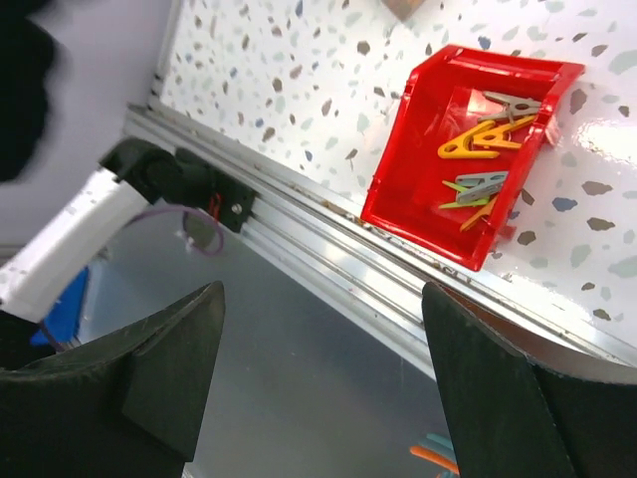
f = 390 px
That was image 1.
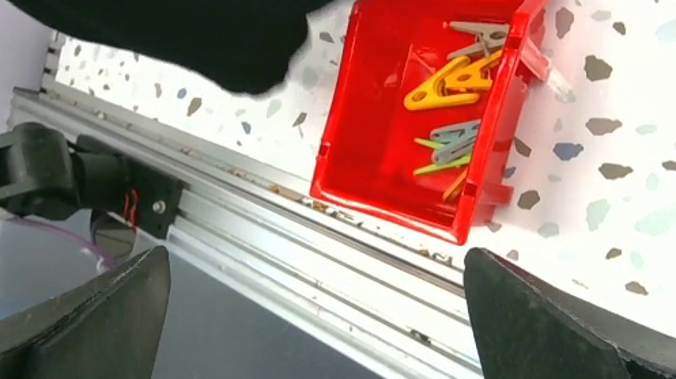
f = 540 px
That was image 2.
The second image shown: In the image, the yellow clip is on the right.
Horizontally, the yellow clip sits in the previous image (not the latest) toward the right.
